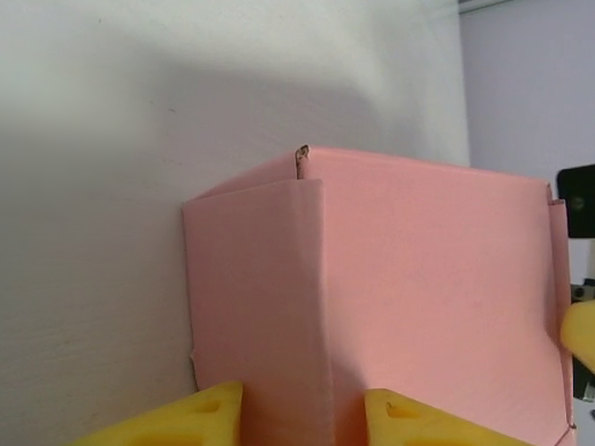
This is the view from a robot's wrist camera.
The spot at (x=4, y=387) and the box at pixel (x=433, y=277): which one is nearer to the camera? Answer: spot at (x=4, y=387)
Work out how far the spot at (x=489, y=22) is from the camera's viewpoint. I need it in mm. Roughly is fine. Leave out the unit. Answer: 731
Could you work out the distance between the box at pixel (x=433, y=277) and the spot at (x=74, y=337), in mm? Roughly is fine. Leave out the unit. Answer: 81
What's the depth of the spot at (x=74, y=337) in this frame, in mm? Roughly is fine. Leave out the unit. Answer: 76
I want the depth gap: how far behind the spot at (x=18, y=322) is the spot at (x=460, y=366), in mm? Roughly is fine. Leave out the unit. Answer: 50
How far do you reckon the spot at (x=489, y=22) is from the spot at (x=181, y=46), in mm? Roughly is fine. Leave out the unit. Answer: 761
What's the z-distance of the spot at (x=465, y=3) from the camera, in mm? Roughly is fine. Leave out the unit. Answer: 739
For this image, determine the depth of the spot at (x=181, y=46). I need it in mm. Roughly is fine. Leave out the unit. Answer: 109
